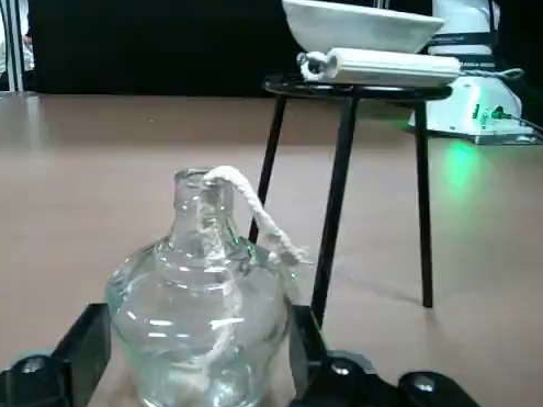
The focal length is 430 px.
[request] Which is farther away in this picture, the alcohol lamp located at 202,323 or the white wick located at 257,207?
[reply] The white wick
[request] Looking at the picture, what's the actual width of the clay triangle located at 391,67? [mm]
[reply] 12 millimetres
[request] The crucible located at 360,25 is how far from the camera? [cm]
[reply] 14.7 centimetres
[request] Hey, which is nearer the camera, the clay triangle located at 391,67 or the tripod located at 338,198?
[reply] The clay triangle
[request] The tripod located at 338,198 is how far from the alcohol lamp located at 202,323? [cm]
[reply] 7.6 centimetres
